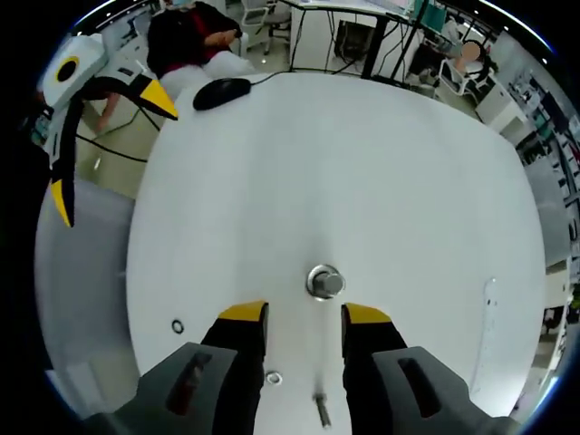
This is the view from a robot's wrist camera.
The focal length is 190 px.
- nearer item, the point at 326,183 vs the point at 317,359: the point at 317,359
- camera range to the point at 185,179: 9 inches
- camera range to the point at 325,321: 7 inches
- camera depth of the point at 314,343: 7 inches
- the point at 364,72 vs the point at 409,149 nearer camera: the point at 409,149
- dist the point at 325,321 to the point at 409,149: 11 inches
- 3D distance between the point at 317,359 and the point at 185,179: 11 inches
